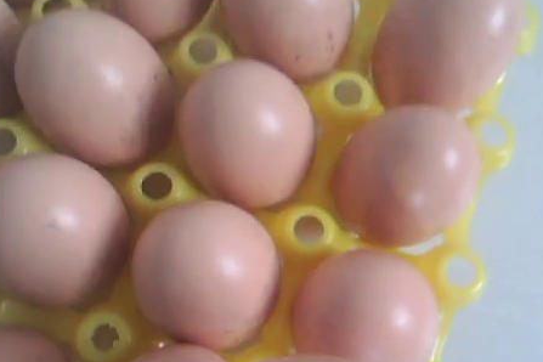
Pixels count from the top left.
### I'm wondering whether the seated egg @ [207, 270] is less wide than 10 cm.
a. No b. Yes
b

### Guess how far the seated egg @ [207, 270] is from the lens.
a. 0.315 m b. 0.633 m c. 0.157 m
c

